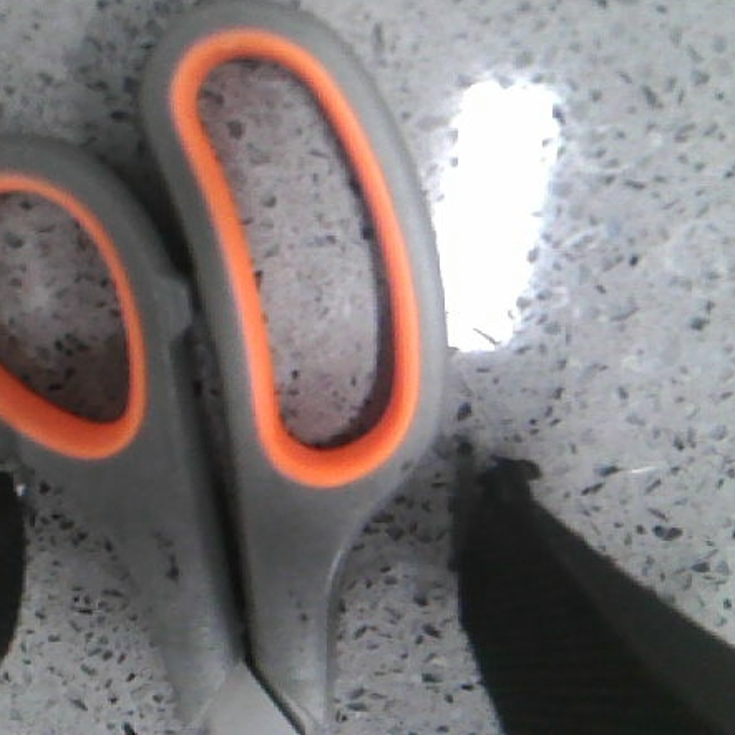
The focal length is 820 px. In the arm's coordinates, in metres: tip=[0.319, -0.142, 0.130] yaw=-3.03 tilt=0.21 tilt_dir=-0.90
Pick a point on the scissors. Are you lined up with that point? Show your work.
Scissors: at (287, 543)
Where the gripper would land: (245, 536)
Gap right in the picture ≈ 0.006 m
Gap up in the picture ≈ -0.001 m
Picture right, in the arm's axes = (cos(yaw), sin(yaw)) = (cos(-3.03), sin(-3.03)) = (-0.994, -0.111)
Picture up, in the arm's axes = (-sin(yaw), cos(yaw)) = (0.111, -0.994)
Move = gap right × picture right + gap up × picture up = 0.006 × (-0.994, -0.111) + (-0.001) × (0.111, -0.994) = (-0.006, 0.000) m
Goal = tip + move = (0.319, -0.142) + (-0.006, 0.000) = (0.313, -0.142) m
Length of the move = √((-0.006)² + 0.000²) = 0.006 m
Lined up (within 0.02 m)? 0.006 < 0.02, so yes
